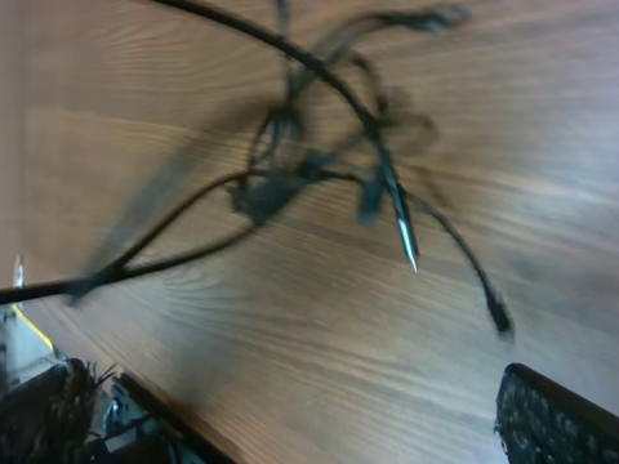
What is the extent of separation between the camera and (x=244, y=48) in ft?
1.403

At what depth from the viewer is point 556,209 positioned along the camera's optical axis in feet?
0.888

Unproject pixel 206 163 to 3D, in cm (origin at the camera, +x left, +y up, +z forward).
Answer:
(11.7, 7.9, 47.5)

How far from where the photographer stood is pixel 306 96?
1.259 ft

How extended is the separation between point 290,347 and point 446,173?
0.225 meters

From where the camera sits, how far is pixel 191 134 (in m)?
0.487

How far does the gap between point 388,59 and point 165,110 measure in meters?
0.302

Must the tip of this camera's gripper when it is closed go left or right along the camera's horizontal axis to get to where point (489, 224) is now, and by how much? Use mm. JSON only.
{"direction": "right", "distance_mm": 129}

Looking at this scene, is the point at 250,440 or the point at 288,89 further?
the point at 250,440

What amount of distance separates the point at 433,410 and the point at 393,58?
0.280 metres

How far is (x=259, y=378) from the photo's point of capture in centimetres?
44.5

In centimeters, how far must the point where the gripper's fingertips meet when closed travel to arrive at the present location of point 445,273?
24.6

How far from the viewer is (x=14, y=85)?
77.9 centimetres

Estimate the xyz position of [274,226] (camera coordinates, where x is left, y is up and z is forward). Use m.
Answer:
(0.035, 0.006, 0.419)

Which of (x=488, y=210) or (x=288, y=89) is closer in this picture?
(x=488, y=210)

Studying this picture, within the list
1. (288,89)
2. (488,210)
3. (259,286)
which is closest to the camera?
(488,210)

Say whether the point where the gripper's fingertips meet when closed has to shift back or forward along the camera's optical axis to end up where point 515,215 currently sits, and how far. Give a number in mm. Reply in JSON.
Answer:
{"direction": "forward", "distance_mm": 191}

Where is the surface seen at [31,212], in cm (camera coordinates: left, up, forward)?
(53.9, 3.9, 79.8)

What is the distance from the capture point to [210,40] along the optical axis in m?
0.457

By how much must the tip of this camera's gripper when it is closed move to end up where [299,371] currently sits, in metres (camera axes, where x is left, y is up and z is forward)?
(0.008, -0.103, 0.317)

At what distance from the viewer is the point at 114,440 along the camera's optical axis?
1.573 ft

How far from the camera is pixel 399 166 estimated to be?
1.095 ft

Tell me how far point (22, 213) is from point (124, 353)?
42.8 centimetres

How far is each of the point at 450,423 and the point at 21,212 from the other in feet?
2.880

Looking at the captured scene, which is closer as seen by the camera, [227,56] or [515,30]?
[515,30]

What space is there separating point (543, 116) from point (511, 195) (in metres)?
0.054

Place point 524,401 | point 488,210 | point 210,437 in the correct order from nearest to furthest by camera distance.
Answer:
1. point 524,401
2. point 488,210
3. point 210,437
